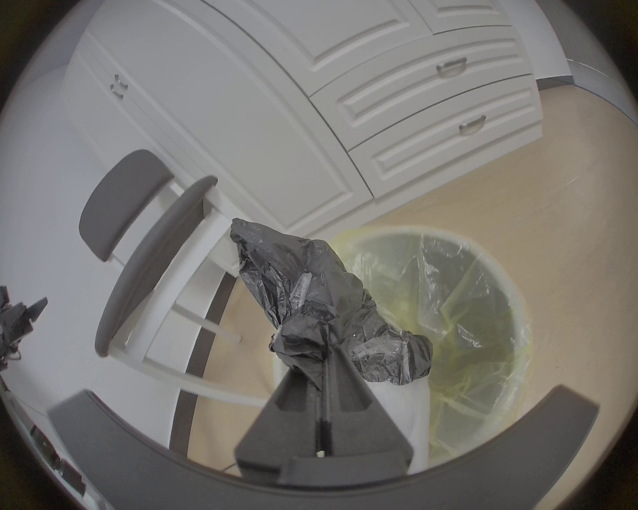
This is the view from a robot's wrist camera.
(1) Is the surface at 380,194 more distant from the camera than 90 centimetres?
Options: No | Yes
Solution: No
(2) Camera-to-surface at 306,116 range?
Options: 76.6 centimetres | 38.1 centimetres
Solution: 38.1 centimetres
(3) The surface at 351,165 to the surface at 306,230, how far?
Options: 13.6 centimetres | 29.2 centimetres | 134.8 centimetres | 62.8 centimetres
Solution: 29.2 centimetres
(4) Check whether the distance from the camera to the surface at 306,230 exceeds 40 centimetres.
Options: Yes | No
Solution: Yes
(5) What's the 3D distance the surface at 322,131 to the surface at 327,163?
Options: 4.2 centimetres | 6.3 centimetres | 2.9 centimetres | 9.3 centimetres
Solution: 9.3 centimetres
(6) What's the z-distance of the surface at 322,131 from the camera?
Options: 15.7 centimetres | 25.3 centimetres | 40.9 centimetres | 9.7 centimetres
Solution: 40.9 centimetres
